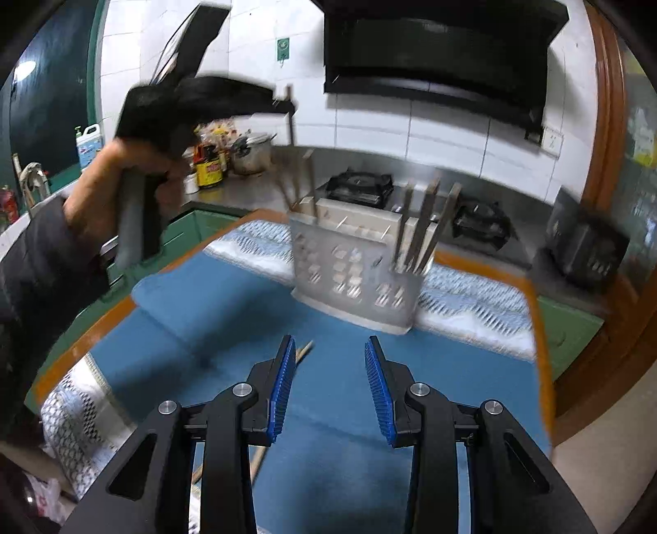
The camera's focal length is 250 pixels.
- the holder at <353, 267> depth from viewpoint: 31.3 cm
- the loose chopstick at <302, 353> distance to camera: 31.4 cm
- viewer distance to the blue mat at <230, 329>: 34.5 cm
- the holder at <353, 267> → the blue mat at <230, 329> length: 19.7 cm
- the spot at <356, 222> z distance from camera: 34.3 cm
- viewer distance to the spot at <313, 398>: 26.7 cm
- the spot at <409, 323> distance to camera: 34.1 cm
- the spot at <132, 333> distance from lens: 33.0 cm
